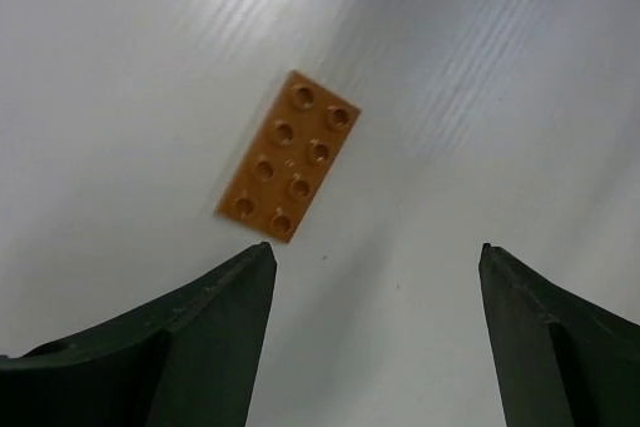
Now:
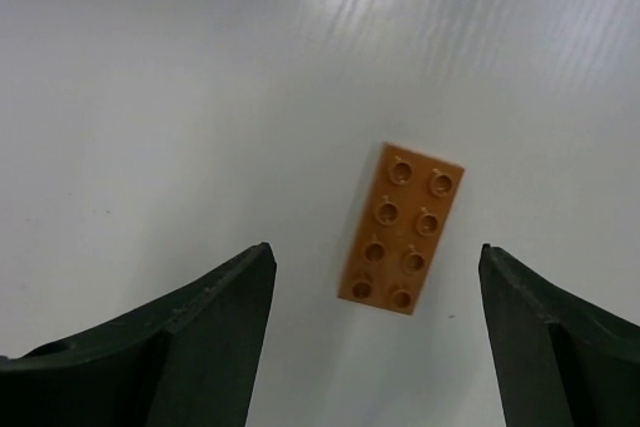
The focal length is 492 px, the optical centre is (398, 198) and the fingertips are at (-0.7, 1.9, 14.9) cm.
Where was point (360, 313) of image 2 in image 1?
[235, 234]
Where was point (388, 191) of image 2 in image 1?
[288, 113]
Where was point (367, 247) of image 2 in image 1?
[259, 162]
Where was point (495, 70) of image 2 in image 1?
[404, 31]
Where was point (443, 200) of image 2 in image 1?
[338, 135]
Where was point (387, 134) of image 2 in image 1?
[295, 64]
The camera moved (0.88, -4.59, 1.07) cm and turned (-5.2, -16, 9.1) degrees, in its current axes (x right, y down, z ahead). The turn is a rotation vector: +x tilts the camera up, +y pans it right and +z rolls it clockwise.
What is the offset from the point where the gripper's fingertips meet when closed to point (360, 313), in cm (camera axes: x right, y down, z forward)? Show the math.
Same point in image 1: (235, 234)
Lens distortion: small
Without the rotation = (235, 234) rotated by (5.2, 16, -9.1) degrees = (382, 202)
Disparity in y = 202 - 313 = -111 px
Pixels from centre = 202 - 198 = 4 px
Depth = (focal length * move down - pixels from centre * move ahead) / disparity = (492 * (-4.59) - 4 * 1.07) / (-111) = (-2258.28 - 4.28) / (-111) = -2262.56 / (-111) = 20.4 cm
Right of the camera = (x - centre x) * depth / focal length = (360 - 398) * 20.4 / 492 = -1.6 cm
Down from the camera = (y - centre y) * depth / focal length = (313 - 198) * 20.4 / 492 = 4.8 cm
From the fingertips = (right, down, depth) - fingertips = (-1.6, 4.8, 20.4) - (-0.7, 1.9, 14.9) = (-0.9, 2.9, 5.5) cm
Is that point where the fingertips would close? no
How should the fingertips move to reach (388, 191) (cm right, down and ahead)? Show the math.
Same point in image 1: (288, 113)
Lens distortion: small
Without the rotation = (288, 113) rotated by (5.2, 16, -9.1) degrees = (411, 77)
Disparity in y = 77 - 191 = -114 px
Pixels from centre = 77 - 198 = -121 px
Depth = (focal length * move down - pixels from centre * move ahead) / disparity = (492 * (-4.59) - (-121) * 1.07) / (-114) = (-2258.28 - (-129.47)) / (-114) = -2128.81 / (-114) = 18.7 cm
Right of the camera = (x - centre x) * depth / focal length = (388 - 398) * 18.7 / 492 = -0.4 cm
Down from the camera = (y - centre y) * depth / focal length = (191 - 198) * 18.7 / 492 = -0.3 cm
From the fingertips = (right, down, depth) - fingertips = (-0.4, -0.3, 18.7) - (-0.7, 1.9, 14.9) = (0.3, -2.2, 3.8) cm
Is that point where the fingertips would close? no
